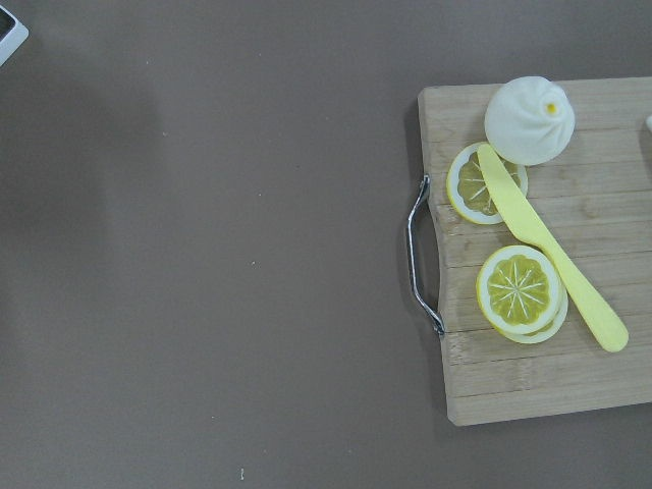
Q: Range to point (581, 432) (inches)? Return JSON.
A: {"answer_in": 13.7}
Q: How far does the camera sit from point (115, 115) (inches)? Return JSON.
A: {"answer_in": 13.0}
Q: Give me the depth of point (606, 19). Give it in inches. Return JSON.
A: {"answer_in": 14.5}
